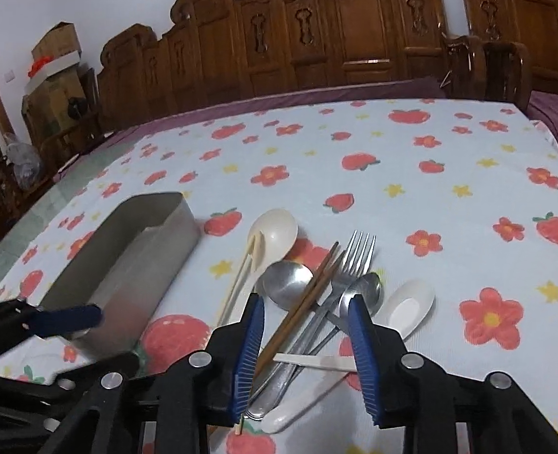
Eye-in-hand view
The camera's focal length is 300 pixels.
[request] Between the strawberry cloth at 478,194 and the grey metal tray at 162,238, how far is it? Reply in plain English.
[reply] The grey metal tray at 162,238 and the strawberry cloth at 478,194 are 346 millimetres apart.
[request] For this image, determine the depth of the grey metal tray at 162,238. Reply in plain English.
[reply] The distance from the camera to the grey metal tray at 162,238 is 288 millimetres.
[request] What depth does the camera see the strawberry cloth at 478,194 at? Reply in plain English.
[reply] The distance from the camera to the strawberry cloth at 478,194 is 283 millimetres.
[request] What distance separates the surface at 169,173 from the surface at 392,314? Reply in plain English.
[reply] The surface at 392,314 lies at a distance from the surface at 169,173 of about 480 millimetres.
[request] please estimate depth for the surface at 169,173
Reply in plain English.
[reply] The surface at 169,173 appears at a camera distance of 542 millimetres.
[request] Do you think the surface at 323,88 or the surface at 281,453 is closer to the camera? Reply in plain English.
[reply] Out of the surface at 323,88 and the surface at 281,453, closest to the camera is the surface at 281,453.
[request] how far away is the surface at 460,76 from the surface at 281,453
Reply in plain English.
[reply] From the surface at 281,453 to the surface at 460,76 it is 950 millimetres.
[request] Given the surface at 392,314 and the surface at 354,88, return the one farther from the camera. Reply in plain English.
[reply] Of the surface at 392,314 and the surface at 354,88, the camera is farther from the surface at 354,88.
